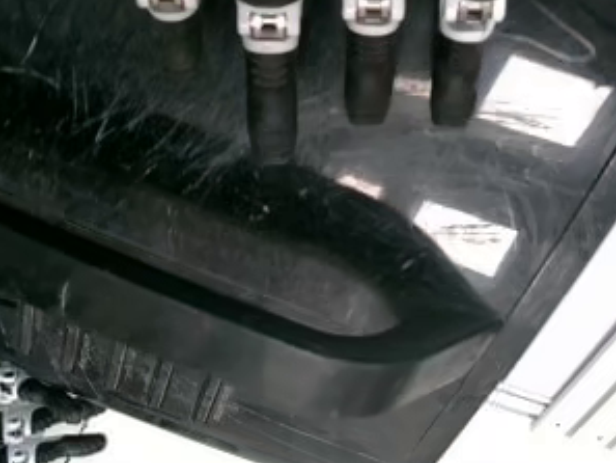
Say in a few words what task seems to be going on.
Possibly handling a scratched black panel
Describe in one short sentence where the row of small ridged slots is relative to the long curved recess.
The ridged slots are below the long curved recess, toward the lower left.
State in a few words what the robot fingers at the top are holding or touching, if anything.
Perhaps touching the black panel; nothing clearly grasped
Could you check if the spot at pixel (515, 204) is closer to the camera than 10 centimetres?
No
